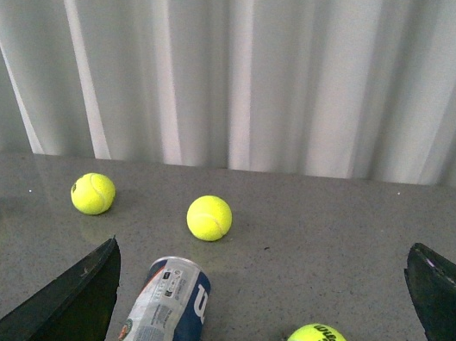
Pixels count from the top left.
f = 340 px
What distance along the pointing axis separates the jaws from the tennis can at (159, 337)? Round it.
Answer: Moving straight along its axis, the tool tip reaches the level of the tennis can at (159, 337) after 5 in.
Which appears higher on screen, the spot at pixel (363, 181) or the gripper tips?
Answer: The spot at pixel (363, 181) is higher in the picture.
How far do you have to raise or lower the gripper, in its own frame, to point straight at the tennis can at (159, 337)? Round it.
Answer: In the gripper's own frame, the vertical correction needed to align with the tennis can at (159, 337) is 8 in down.
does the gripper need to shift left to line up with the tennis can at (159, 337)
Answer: yes
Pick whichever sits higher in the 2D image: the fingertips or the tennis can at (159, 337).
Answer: In the 2D image, the fingertips appear higher than the tennis can at (159, 337).
